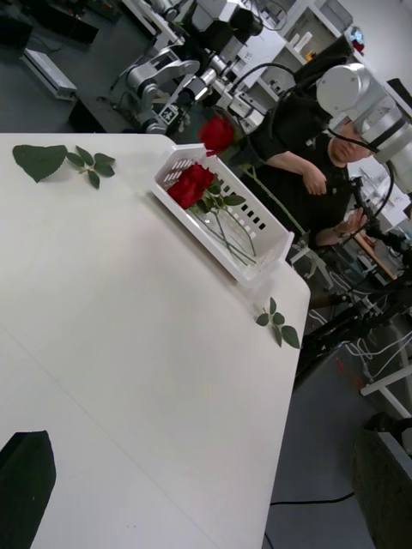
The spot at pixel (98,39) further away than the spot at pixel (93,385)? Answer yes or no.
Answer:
Yes.
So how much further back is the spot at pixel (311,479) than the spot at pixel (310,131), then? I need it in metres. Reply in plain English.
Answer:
Close to 1.14m.
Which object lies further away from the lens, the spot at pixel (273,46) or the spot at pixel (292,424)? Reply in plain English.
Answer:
The spot at pixel (273,46), by depth.
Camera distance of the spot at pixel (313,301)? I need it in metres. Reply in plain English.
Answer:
Roughly 1.25m.
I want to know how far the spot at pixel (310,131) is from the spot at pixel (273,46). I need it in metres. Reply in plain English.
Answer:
approx 2.56m
